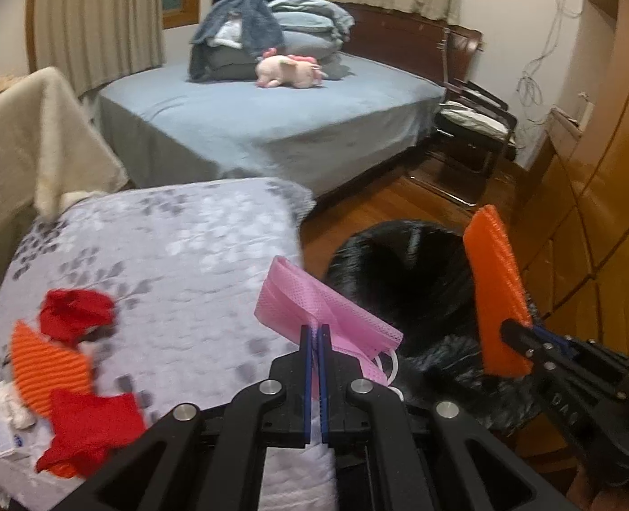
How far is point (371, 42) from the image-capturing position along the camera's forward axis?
1.849 meters

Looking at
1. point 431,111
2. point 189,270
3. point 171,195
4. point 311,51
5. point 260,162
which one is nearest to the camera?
point 189,270

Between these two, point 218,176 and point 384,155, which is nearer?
point 218,176

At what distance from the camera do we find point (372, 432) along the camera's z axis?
60 mm

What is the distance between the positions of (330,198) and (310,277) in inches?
42.37

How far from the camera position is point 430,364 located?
1.410 feet

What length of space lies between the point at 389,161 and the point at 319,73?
59.4cm

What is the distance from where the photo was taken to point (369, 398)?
0.237ft

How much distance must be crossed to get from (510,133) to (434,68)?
110.5cm

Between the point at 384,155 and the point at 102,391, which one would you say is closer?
the point at 102,391

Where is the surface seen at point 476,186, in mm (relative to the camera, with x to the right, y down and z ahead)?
(1067, -460, 1553)

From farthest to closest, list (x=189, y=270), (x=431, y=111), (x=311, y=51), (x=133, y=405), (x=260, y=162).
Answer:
(x=431, y=111), (x=311, y=51), (x=260, y=162), (x=189, y=270), (x=133, y=405)

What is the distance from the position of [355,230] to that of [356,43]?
1976 mm

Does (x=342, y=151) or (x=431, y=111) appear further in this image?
(x=431, y=111)

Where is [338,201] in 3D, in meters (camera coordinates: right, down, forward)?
(0.110, -0.247, 1.250)

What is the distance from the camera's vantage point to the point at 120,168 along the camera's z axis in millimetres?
569

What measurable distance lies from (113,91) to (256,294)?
1801 mm

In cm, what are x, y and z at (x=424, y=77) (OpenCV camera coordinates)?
(87.5, -142.4, 174.0)

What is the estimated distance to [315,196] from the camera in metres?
1.005

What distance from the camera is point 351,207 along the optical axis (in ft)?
4.100

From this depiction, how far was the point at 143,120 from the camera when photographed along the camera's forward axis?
0.845m

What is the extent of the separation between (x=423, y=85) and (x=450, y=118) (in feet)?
1.921

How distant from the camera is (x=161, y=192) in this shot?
0.427 metres
